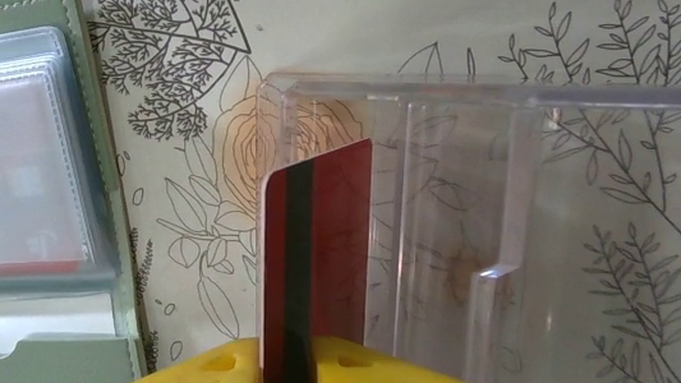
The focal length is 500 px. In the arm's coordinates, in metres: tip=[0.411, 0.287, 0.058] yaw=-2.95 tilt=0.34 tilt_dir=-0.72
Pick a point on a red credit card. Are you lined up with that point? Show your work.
Red credit card: pixel (317, 247)
Where the gripper would land: (286, 359)
Gap right in the picture: about 0.006 m
Gap up in the picture: about 0.020 m
Picture right, in the arm's axes = (cos(yaw), sin(yaw)) = (cos(-2.95), sin(-2.95)) = (-0.982, -0.190)
Picture up, in the arm's axes = (-sin(yaw), cos(yaw)) = (0.190, -0.982)
Move = gap right * picture right + gap up * picture up = 0.006 * (-0.982, -0.190) + 0.020 * (0.190, -0.982) = (-0.002, -0.021) m
Goal = tip + move = (0.411, 0.287) + (-0.002, -0.021) = (0.409, 0.266) m
Distance to move = sqrt((-0.002)^2 + (-0.021)^2) = 0.021 m
Lined up (within 0.02 m)? 0.021 >= 0.02, so no
